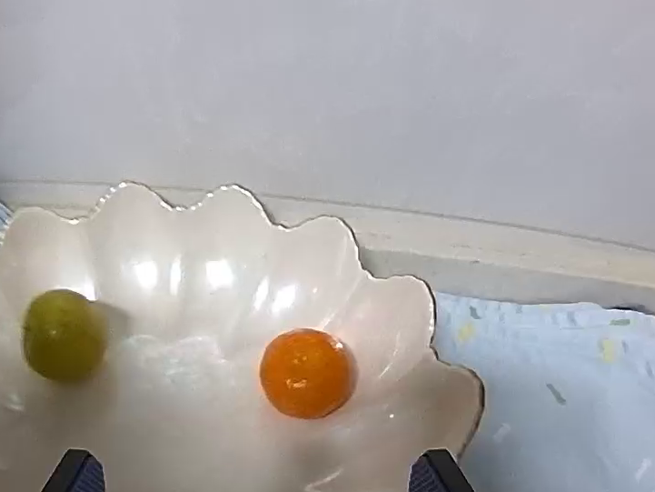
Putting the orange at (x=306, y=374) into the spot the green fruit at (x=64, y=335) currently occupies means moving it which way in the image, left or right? Left.
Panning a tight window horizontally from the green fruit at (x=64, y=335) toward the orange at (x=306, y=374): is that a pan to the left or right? Right.
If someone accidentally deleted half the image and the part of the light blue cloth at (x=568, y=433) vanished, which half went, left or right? Right.
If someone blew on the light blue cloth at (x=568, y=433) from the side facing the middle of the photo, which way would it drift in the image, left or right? Right.
